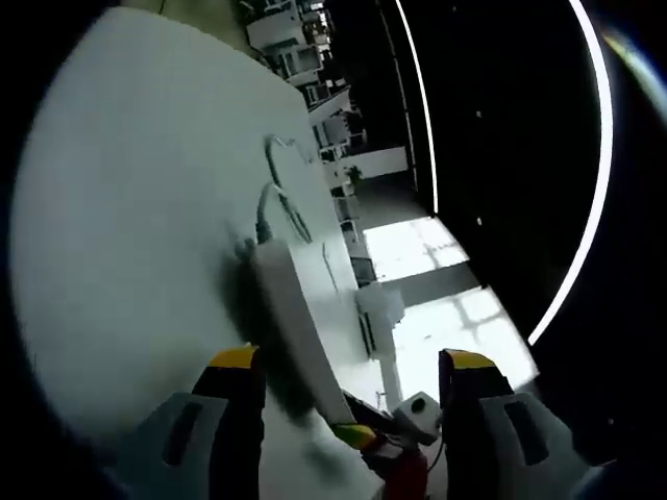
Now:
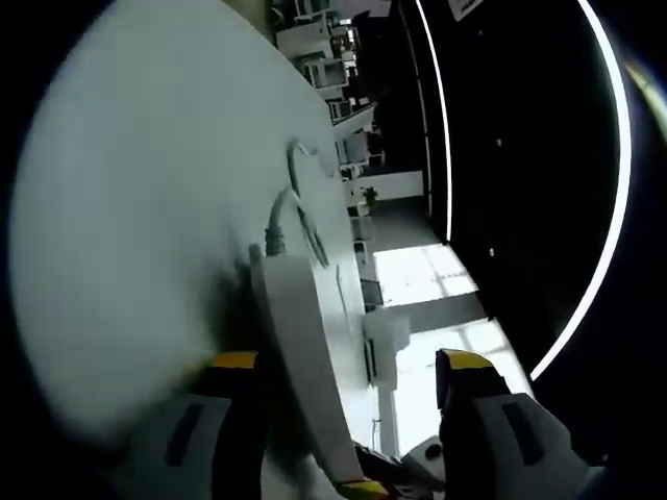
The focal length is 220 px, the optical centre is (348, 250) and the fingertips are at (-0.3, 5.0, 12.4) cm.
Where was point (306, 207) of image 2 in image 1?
[287, 192]
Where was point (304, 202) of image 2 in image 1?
[285, 188]
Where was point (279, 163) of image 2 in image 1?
[259, 157]
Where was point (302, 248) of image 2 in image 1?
[286, 230]
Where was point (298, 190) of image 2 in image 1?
[278, 179]
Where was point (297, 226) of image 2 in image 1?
[280, 211]
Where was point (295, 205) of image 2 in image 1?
[276, 194]
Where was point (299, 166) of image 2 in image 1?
[277, 157]
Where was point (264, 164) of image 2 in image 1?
[247, 161]
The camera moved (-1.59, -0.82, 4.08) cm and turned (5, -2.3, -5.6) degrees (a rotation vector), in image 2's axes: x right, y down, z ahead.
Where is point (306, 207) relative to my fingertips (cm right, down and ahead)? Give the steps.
In image 1: (287, 192)
Lens distortion: small
Corrected for the turn = (287, 192) rotated by (-5, 2.3, 5.6) degrees = (302, 208)
Shift in x = 302 - 306 = -4 px, too small to triangulate
Depth by eye: about 30.9 cm
Right of the camera: about -5.9 cm
Down from the camera: about -6.2 cm
From the fingertips = (right, down, depth) - fingertips = (-5.9, -6.2, 30.9) - (-0.3, 5.0, 12.4) = (-5.6, -11.2, 18.5) cm
Would closing now pinch that exact spot? no
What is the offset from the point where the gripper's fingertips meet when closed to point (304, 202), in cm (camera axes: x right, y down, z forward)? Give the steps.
In image 1: (285, 188)
Lens distortion: small
Corrected for the turn = (285, 188) rotated by (-5, 2.3, 5.6) degrees = (301, 204)
Shift in x = 301 - 304 = -3 px, too small to triangulate
Depth by eye: about 30.3 cm
Right of the camera: about -6.2 cm
Down from the camera: about -6.8 cm
From the fingertips = (right, down, depth) - fingertips = (-6.2, -6.8, 30.3) - (-0.3, 5.0, 12.4) = (-5.9, -11.8, 17.9) cm
Would closing now pinch that exact spot? no
